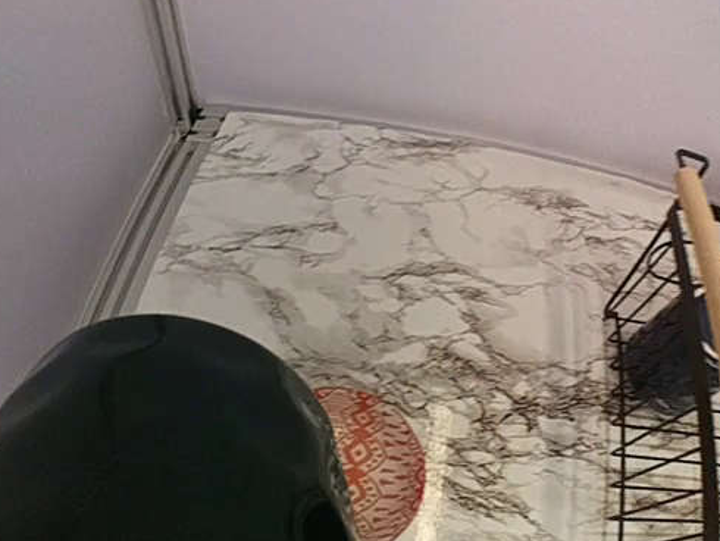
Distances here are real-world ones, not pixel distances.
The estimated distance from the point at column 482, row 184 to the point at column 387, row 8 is 0.218 m.
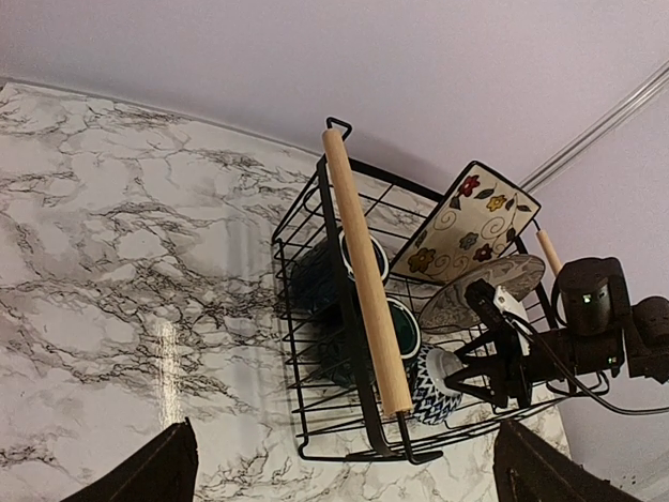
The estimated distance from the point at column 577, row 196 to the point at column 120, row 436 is 1.006 m.
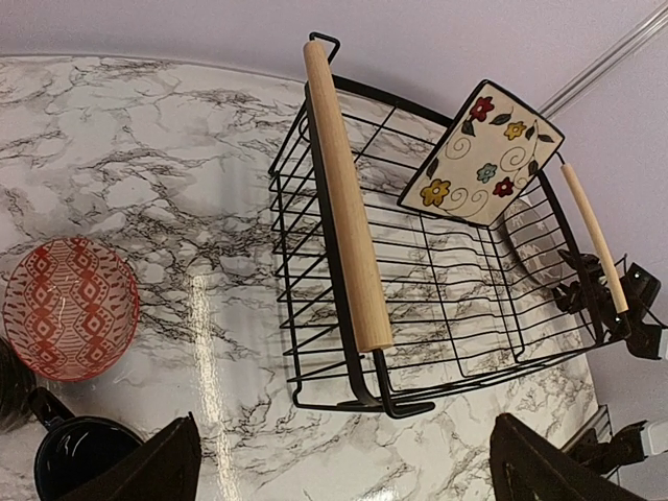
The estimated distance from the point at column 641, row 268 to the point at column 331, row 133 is 0.577 m.
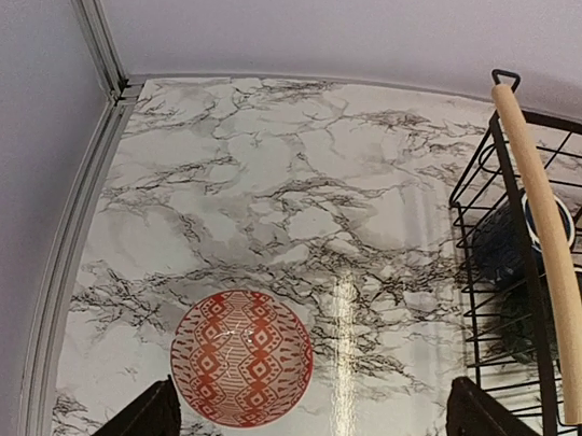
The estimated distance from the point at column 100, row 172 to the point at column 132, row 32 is 0.221 m.
